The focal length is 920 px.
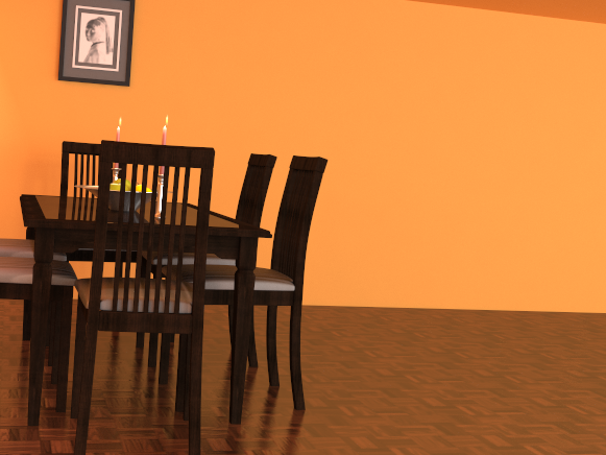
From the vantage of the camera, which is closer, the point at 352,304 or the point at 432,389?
the point at 432,389

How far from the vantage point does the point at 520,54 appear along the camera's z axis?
17.6 feet

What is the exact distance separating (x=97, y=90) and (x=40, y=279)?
7.60 ft

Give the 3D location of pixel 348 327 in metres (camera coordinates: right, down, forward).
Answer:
(0.22, 0.48, 4.51)

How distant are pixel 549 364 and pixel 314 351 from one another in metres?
0.99

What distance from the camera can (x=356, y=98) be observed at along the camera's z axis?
508 centimetres

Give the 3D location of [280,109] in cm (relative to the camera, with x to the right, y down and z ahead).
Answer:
(-12, -64, 495)

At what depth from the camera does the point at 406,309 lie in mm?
5222

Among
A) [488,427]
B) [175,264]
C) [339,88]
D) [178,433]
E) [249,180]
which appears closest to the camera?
[178,433]

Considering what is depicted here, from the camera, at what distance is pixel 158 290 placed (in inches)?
91.6

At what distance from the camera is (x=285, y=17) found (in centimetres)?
492

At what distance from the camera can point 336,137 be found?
507 centimetres

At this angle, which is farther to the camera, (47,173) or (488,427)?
(47,173)

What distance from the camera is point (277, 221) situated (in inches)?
125

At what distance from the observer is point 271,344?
3.20 metres

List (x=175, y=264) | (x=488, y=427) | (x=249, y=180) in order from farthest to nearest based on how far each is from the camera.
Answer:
(x=249, y=180)
(x=175, y=264)
(x=488, y=427)

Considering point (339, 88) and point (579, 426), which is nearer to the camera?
point (579, 426)

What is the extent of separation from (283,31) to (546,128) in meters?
1.68

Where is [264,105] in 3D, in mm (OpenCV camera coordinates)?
(-207, -651, 4926)

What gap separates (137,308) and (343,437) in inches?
30.1

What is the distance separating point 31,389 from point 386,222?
2.96 meters

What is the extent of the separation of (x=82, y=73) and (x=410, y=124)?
1823 millimetres

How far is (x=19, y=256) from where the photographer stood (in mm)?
3188
